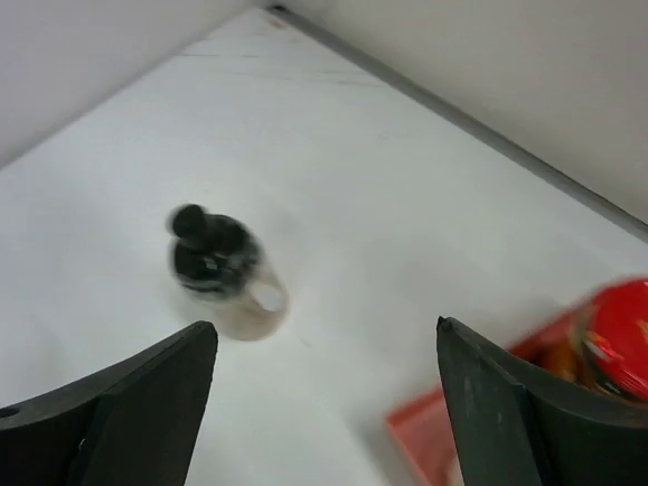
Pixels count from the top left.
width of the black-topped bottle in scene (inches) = 2
